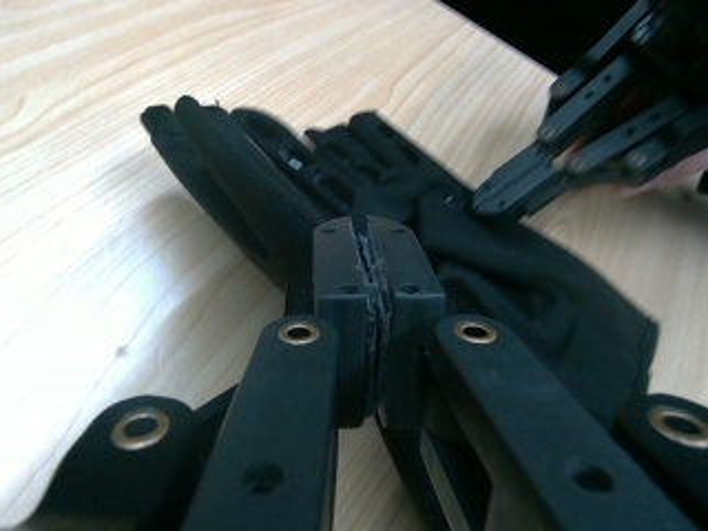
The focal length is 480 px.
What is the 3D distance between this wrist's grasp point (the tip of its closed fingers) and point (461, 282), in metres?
0.106

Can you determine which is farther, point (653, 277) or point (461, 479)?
point (653, 277)

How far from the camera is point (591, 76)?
231 millimetres

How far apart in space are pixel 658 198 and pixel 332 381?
33.1 centimetres

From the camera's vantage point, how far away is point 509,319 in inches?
8.05

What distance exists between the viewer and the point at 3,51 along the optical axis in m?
0.216

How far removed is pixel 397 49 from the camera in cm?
32.2

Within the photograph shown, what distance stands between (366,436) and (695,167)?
0.195 meters

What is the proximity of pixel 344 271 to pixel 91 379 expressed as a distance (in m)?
0.110

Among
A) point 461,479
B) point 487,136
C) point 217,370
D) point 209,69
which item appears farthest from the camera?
point 487,136

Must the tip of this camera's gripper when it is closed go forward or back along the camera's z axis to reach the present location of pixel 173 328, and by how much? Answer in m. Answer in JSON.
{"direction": "forward", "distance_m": 0.058}

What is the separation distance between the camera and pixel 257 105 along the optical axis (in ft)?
0.818

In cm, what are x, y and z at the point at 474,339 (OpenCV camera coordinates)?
(1.8, 1.1, 7.5)

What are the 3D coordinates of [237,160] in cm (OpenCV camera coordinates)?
(-4.2, -3.8, 16.9)

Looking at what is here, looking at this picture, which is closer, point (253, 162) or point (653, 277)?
point (253, 162)

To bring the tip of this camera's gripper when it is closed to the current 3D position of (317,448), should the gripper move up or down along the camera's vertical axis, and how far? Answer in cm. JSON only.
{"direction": "down", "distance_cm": 1.9}

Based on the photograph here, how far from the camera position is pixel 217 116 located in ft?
0.614

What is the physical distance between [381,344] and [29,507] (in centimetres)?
11.9

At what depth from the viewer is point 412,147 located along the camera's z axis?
0.252 meters

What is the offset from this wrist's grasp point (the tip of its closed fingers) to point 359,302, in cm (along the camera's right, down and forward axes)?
(-0.2, 0.4, -2.8)

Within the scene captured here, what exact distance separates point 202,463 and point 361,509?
0.377ft

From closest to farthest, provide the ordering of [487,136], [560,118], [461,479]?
[461,479], [560,118], [487,136]

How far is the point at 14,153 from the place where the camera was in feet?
0.619

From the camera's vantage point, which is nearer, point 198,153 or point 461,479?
point 461,479

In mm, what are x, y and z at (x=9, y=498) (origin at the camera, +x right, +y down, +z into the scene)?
(-97, 66, 129)

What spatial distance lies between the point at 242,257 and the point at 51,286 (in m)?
0.070

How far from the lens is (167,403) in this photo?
2.45 inches
